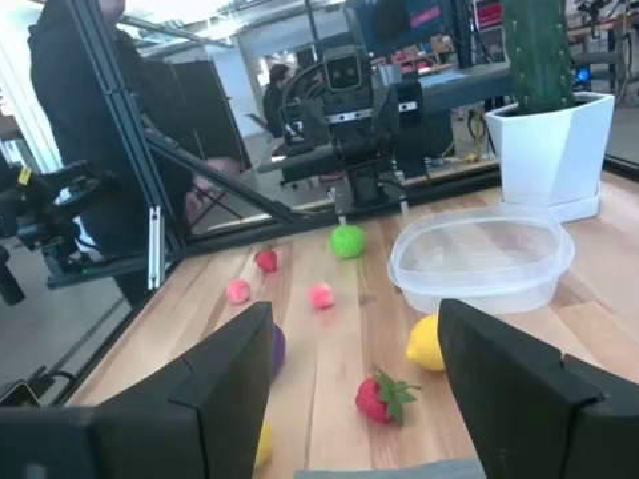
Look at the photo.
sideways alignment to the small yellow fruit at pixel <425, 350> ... Right by 7.6 cm
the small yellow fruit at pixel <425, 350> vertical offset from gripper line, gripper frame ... Down by 14.7 cm
